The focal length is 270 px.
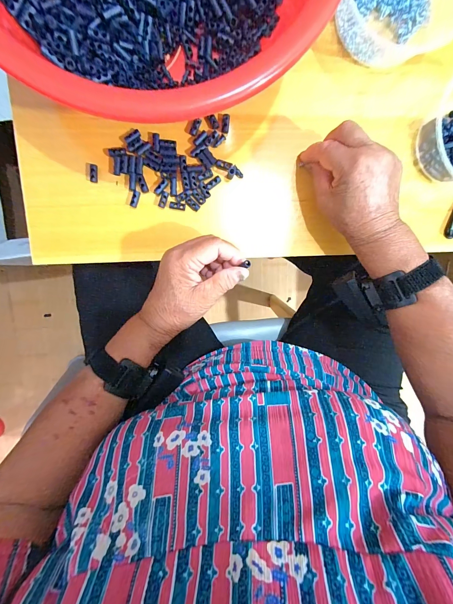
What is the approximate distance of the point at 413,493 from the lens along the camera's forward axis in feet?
0.557

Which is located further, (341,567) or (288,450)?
(288,450)

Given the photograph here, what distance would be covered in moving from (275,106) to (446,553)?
1.314ft

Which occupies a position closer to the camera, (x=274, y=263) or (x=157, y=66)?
(x=157, y=66)

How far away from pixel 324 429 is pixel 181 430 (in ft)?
0.373

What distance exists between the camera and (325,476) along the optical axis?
178 mm

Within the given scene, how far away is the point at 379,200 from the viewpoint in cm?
26.4

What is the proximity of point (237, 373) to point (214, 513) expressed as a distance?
13.6 centimetres

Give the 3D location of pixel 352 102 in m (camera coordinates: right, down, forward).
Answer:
(0.150, -0.237, 0.317)

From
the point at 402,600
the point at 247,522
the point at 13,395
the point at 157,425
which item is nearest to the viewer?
the point at 402,600

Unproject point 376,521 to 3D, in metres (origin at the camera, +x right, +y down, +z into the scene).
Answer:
(0.090, 0.132, 0.160)

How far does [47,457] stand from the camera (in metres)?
0.239

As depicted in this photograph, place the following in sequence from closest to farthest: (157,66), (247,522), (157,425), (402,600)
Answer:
(402,600)
(247,522)
(157,425)
(157,66)

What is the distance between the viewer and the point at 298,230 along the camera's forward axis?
1.147ft

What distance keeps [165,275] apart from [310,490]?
8.50 inches

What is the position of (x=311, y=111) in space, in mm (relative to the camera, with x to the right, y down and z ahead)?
(101, -225, 317)

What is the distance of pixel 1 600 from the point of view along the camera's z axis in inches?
6.44

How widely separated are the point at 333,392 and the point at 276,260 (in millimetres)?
632

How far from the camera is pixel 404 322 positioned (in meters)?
0.277

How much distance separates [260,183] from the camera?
0.328 meters

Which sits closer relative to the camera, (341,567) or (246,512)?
(341,567)

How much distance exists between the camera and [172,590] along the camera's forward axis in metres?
0.144

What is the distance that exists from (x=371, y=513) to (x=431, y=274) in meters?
0.215
